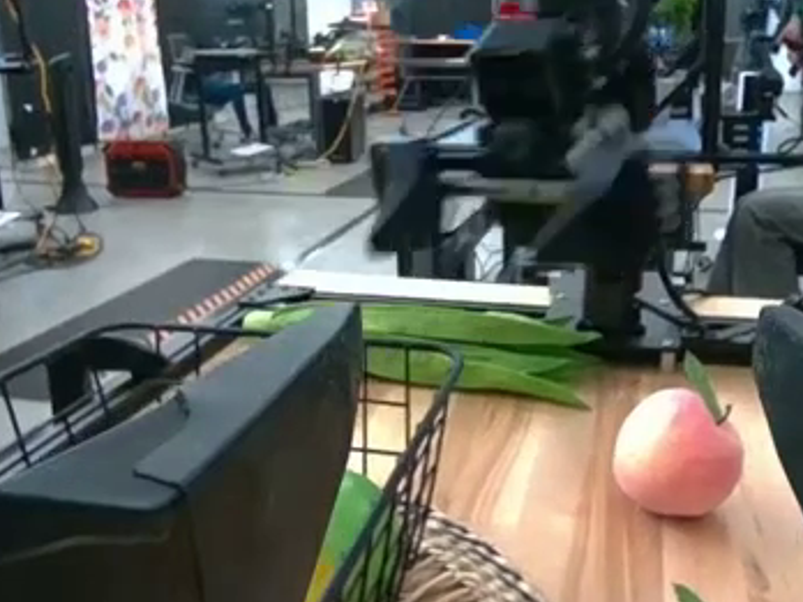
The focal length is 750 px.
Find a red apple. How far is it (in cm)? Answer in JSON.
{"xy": [677, 448], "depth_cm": 45.3}
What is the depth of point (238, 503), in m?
0.07
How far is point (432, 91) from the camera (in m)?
5.34
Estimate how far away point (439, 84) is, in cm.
529.9
